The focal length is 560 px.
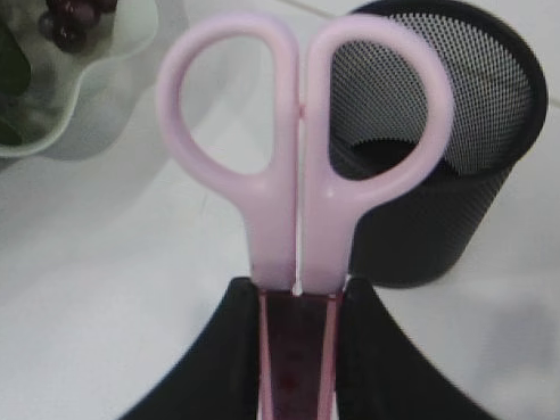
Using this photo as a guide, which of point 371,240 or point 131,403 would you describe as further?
point 131,403

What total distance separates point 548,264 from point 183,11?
0.841ft

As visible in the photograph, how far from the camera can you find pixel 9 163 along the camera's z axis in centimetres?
30.8

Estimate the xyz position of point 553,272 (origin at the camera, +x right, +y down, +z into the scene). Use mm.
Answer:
(129, 29, 262)

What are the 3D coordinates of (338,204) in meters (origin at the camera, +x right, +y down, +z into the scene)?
(0.011, -0.001, 0.103)

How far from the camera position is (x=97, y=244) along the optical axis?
284 mm

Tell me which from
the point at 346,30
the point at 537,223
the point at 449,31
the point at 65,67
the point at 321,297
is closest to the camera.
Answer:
the point at 346,30

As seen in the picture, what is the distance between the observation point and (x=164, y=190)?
11.61 inches

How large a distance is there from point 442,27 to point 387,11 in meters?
0.023

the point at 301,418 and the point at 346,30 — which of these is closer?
the point at 346,30

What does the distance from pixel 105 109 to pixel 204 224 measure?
9.5 centimetres

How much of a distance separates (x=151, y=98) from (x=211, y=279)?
117mm

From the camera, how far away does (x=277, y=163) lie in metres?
0.101

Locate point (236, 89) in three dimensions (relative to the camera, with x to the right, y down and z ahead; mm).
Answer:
(-25, -70, 322)

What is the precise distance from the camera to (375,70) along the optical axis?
23.9 cm

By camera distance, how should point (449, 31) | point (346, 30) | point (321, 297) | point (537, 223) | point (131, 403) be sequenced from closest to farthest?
1. point (346, 30)
2. point (321, 297)
3. point (449, 31)
4. point (131, 403)
5. point (537, 223)

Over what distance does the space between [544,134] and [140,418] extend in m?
0.282

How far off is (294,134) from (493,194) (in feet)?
0.412

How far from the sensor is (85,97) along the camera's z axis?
0.296m

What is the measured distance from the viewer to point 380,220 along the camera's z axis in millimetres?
209

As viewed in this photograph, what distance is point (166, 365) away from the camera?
257mm

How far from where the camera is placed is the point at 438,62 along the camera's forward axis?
93mm

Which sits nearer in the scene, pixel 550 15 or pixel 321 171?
pixel 321 171
